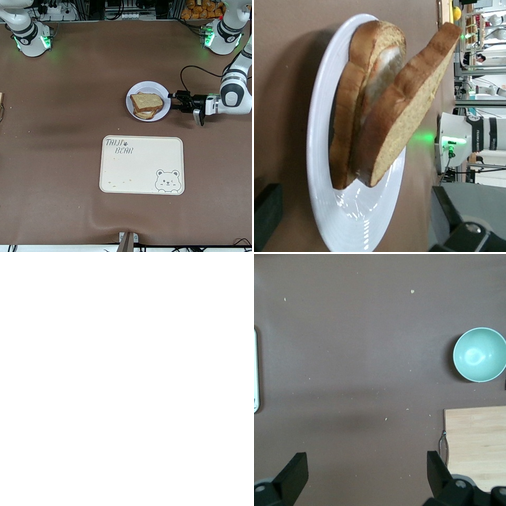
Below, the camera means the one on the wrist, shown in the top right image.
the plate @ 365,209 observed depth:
24cm
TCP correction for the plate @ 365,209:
0cm to the right, 5cm down
